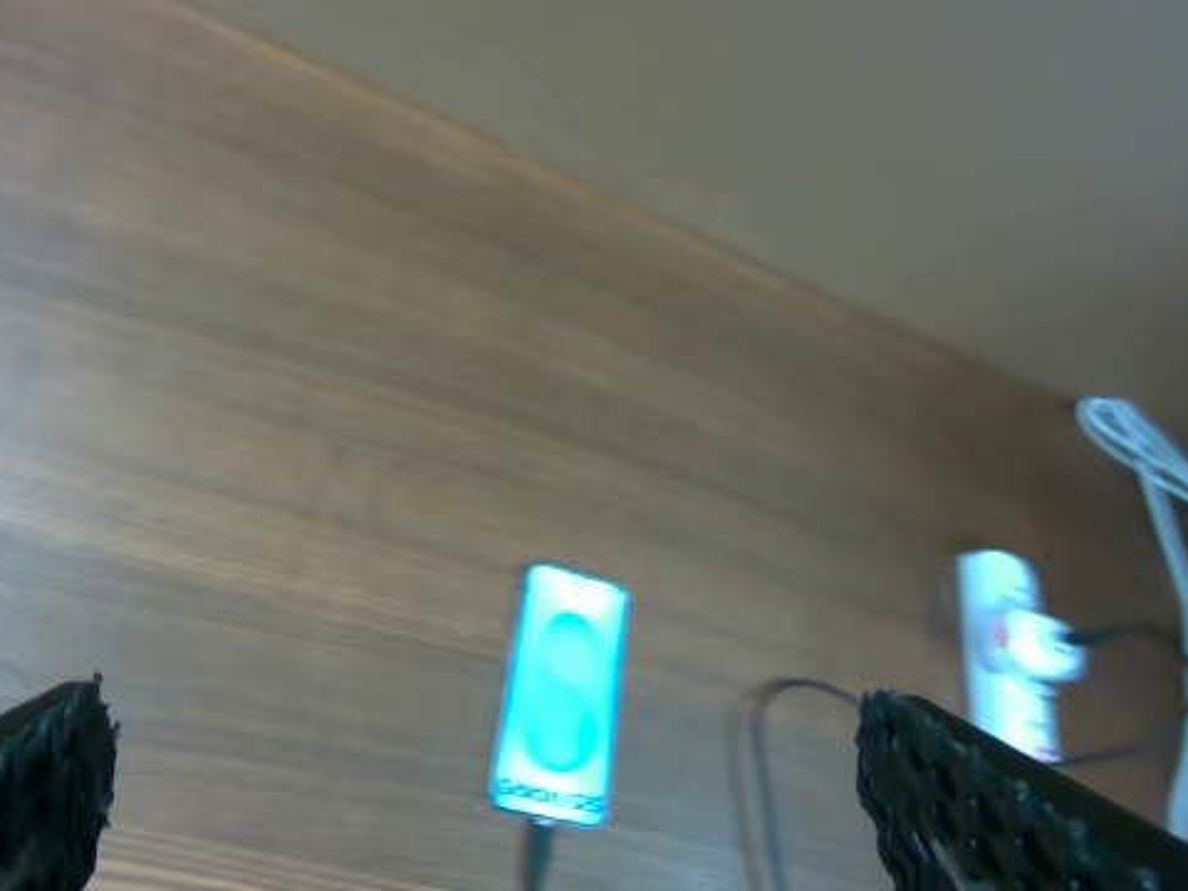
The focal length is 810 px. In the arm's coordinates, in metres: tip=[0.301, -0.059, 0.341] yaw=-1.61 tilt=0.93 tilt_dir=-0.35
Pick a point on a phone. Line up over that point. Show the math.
Phone: at (553, 775)
Where the gripper would land: (219, 777)
Offset right in the image ≈ 0.184 m
Offset up in the image ≈ 0.004 m
Image right, in the arm's axes = (cos(yaw), sin(yaw)) = (cos(-1.61), sin(-1.61)) = (-0.039, -0.999)
Image up, in the arm's axes = (-sin(yaw), cos(yaw)) = (0.999, -0.039)
Move = offset right × image right + offset up × image up = 0.184 × (-0.039, -0.999) + 0.004 × (0.999, -0.039) = (-0.003, -0.184) m
Goal = tip + move = (0.301, -0.059) + (-0.003, -0.184) = (0.298, -0.243) m
Length of the move = √((-0.003)² + (-0.184)²) = 0.184 m
Lined up already (within 0.02 m)? 0.184 ≥ 0.02, so no
